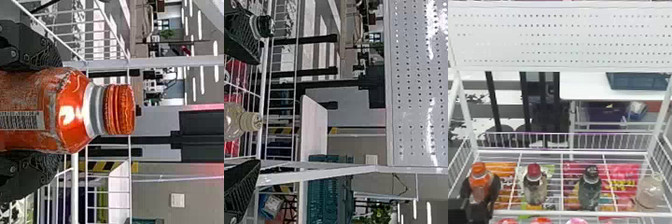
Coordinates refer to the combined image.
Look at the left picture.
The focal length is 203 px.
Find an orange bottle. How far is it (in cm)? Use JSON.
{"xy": [30, 100], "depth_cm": 12.5}
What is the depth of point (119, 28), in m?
4.94
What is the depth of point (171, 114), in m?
1.97
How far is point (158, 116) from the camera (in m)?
2.00
